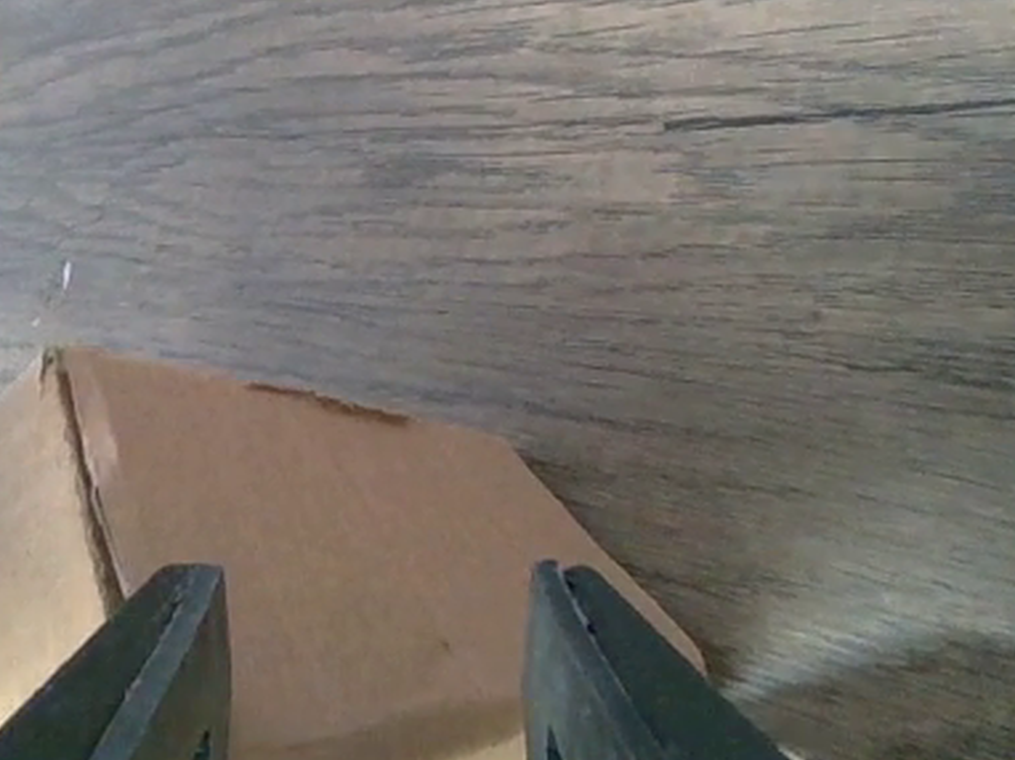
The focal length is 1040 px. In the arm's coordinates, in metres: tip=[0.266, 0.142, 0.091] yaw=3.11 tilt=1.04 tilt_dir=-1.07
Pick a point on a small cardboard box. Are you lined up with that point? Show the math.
Small cardboard box: at (378, 538)
Spot straight below the gripper: (739, 651)
Offset right in the picture ~ -0.023 m
Offset up in the picture ~ 0.013 m
Picture right, in the arm's axes = (cos(yaw), sin(yaw)) = (cos(3.11), sin(3.11)) = (-1.000, 0.032)
Picture up, in the arm's axes = (-sin(yaw), cos(yaw)) = (-0.032, -1.000)
Move = offset right * picture right + offset up * picture up = -0.023 * (-1.000, 0.032) + 0.013 * (-0.032, -1.000) = (0.023, -0.014) m
New position = tip + move = (0.266, 0.142) + (0.023, -0.014) = (0.289, 0.128) m
Distance to move = sqrt(0.023**2 + (-0.014)**2) = 0.027 m
Lined up (within 0.02 m)? 0.027 >= 0.02, so no
